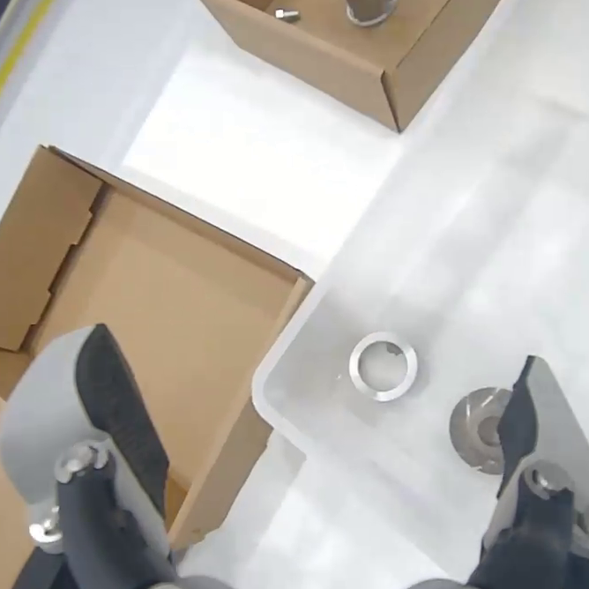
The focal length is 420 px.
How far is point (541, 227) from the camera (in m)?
0.28
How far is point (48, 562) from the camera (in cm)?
8.1
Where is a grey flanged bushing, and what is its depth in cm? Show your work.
Location: (477, 428)
Edges: (472, 467), (482, 388)
Span in the image = √((482 − 472)² + (467 − 388)²) = 80 px
Actual span ≈ 5.1 cm
Depth = focal length × actual span ÷ span in the image = 420 × 5.1 ÷ 80 = 26.8 cm
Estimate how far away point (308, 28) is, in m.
0.37
